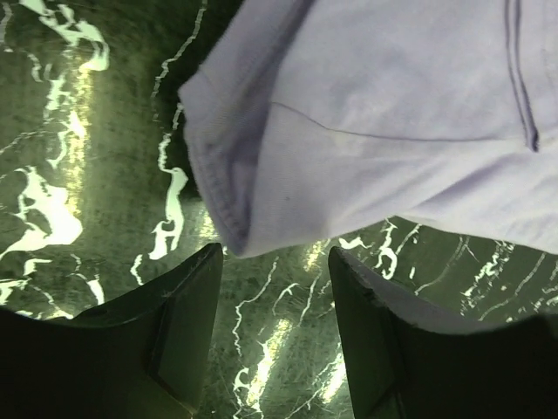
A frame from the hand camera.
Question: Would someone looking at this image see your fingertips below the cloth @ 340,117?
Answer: Yes.

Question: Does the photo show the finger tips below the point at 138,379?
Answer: No.

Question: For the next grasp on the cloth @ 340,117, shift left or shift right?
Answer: Right, as far as I can tell.

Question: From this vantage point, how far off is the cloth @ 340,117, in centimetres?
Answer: 14.5 centimeters, roughly.

